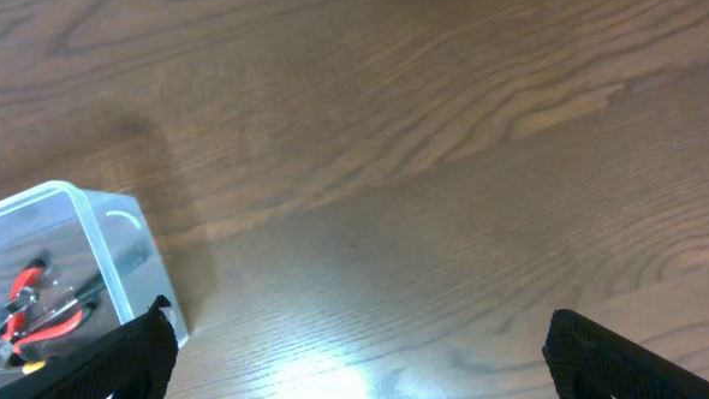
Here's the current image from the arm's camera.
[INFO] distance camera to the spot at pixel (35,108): 41 centimetres.
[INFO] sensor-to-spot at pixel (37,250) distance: 41 centimetres.
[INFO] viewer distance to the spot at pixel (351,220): 39 centimetres.
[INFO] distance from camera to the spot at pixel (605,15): 38 centimetres.
